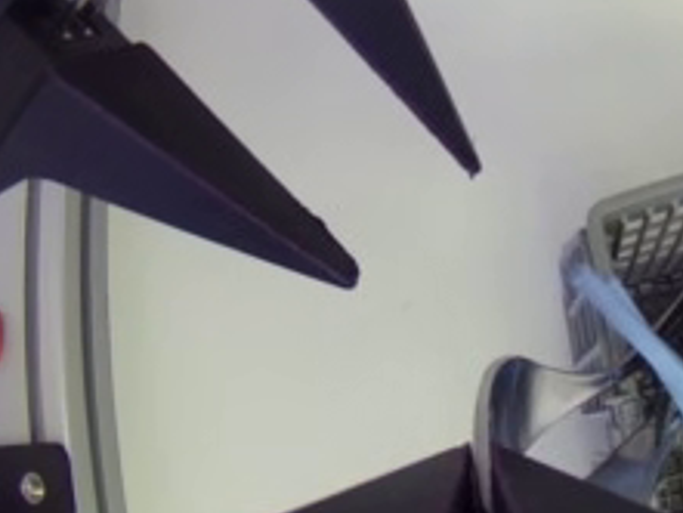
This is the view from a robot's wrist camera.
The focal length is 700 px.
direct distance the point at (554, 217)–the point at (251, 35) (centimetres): 18.8
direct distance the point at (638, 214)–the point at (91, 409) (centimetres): 26.2
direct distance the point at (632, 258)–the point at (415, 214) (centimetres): 12.2
